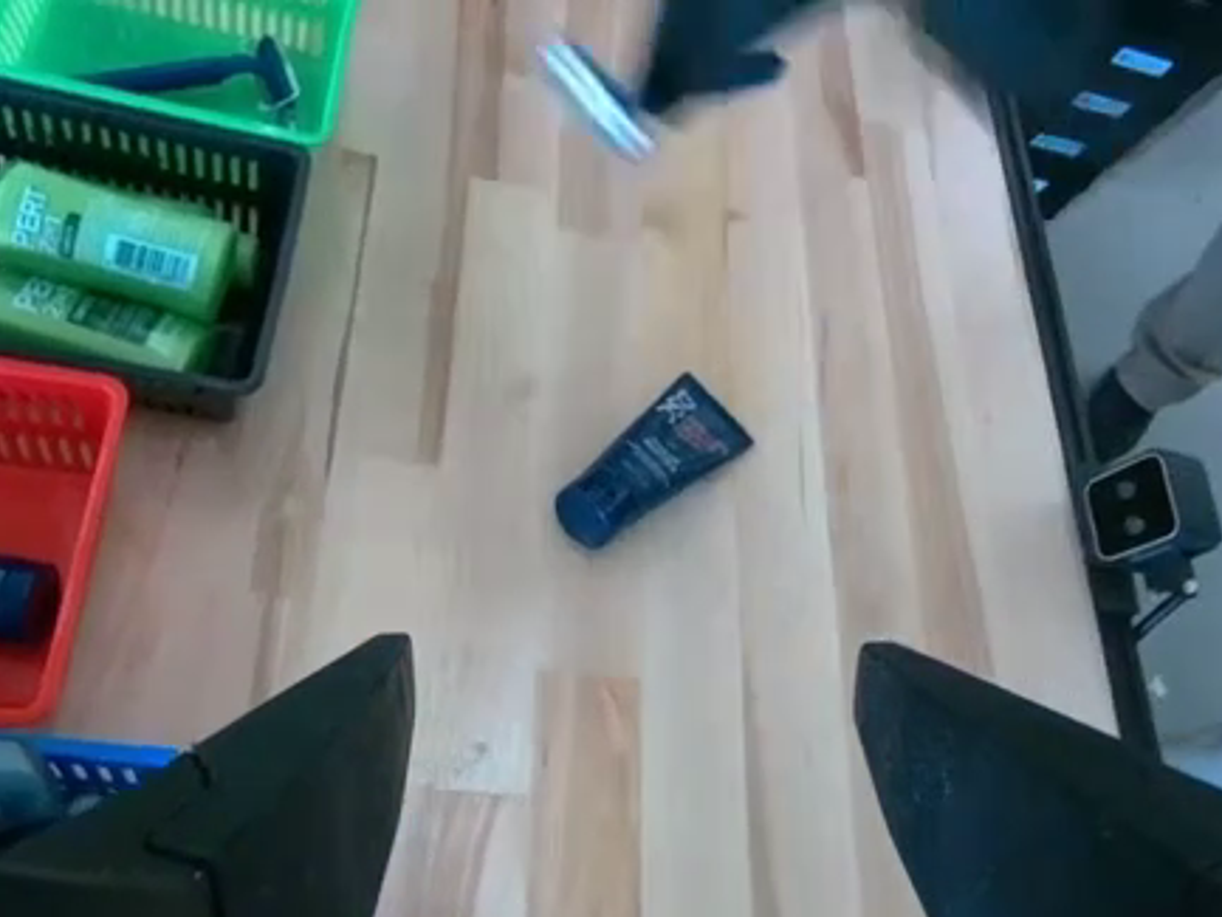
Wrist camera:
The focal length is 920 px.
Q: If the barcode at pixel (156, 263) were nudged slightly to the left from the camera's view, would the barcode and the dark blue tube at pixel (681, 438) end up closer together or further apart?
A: further apart
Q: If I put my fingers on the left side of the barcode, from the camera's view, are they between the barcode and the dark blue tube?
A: no
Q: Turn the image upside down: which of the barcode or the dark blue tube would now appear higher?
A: the dark blue tube
